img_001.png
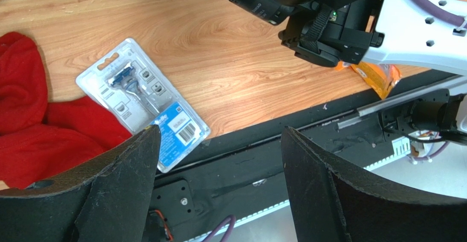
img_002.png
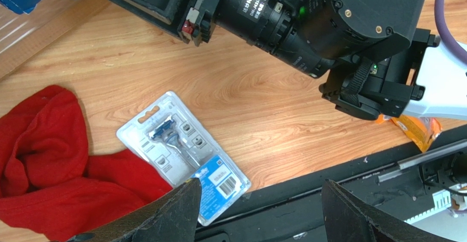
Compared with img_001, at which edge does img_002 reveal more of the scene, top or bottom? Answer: top
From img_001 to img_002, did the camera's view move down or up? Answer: up
